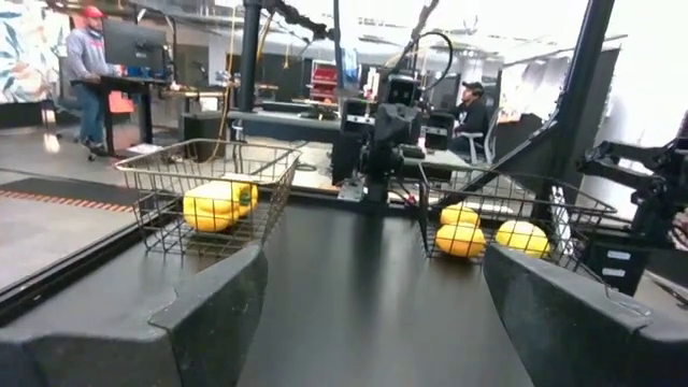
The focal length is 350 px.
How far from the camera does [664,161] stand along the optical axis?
0.71 metres

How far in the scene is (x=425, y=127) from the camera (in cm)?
59.4

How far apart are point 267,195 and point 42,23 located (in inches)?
209.81

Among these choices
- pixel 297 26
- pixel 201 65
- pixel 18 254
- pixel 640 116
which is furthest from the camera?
pixel 201 65

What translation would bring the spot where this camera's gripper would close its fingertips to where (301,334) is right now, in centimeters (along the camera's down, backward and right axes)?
(12.5, -25.6, -5.8)

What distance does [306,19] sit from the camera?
3.885ft

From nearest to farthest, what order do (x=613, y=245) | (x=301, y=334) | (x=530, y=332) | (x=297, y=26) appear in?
(x=530, y=332)
(x=301, y=334)
(x=613, y=245)
(x=297, y=26)

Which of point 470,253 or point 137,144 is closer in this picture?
point 470,253

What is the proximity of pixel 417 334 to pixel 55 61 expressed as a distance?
5772mm

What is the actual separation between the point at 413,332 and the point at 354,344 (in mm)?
73

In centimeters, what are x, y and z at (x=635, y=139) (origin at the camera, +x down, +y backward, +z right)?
(-54.2, -317.2, 265.9)

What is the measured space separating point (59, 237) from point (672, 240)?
2.83m

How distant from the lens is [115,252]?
48.3 cm

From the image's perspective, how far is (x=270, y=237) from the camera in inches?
22.90

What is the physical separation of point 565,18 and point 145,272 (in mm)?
4943

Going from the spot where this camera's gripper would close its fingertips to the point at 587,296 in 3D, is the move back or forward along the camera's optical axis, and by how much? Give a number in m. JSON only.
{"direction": "back", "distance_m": 0.040}

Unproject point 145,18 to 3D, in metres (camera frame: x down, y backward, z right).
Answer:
(-2.398, -4.611, -2.691)

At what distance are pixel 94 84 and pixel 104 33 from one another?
25.82 inches

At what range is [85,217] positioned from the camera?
7.950 feet

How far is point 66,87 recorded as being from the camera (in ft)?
13.33

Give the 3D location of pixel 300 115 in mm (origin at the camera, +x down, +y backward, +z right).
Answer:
(-268, -1133, -151)

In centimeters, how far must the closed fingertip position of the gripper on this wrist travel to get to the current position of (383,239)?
52.2

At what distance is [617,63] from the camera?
11.224 feet

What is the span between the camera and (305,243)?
0.57m

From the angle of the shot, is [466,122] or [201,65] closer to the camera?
[466,122]

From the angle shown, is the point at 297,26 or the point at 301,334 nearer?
the point at 301,334

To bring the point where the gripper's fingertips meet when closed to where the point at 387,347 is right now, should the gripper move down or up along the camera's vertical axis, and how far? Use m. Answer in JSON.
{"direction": "down", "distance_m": 0.136}
